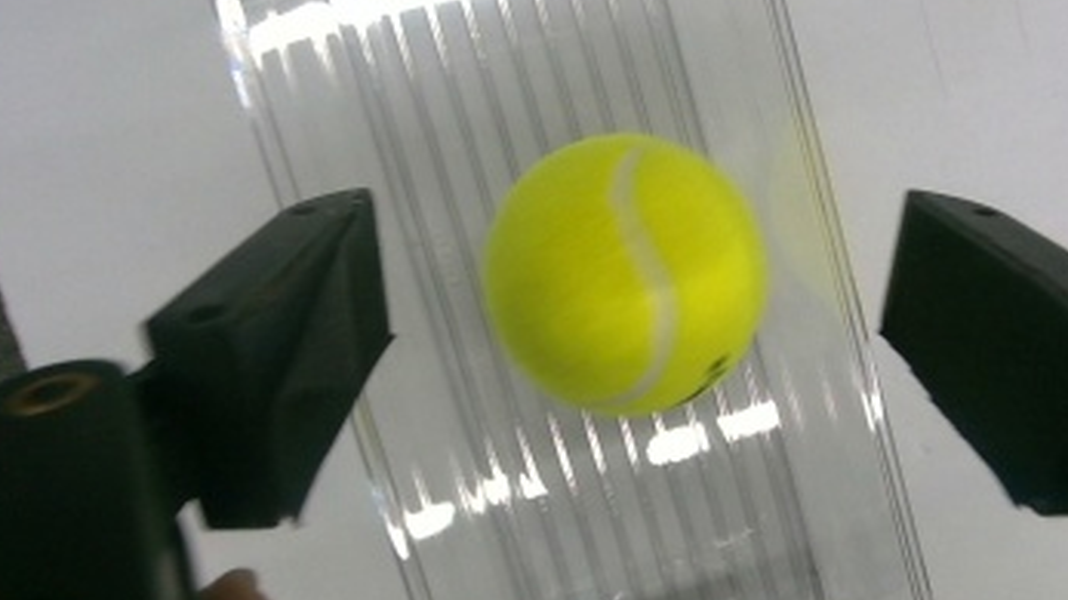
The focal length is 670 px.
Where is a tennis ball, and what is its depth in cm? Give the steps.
Pixel: (626, 250)
Endpoints: (527, 373), (722, 177)
Span in pixels = sqrt((722 - 527)^2 + (373 - 177)^2) = 276 px
True span: about 5.7 cm
Distance from the camera = focal length * true span / span in pixels = 670 * 5.7 / 276 = 13.8 cm
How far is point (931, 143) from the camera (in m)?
0.20
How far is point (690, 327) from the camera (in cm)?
13.3
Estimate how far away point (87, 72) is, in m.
0.18
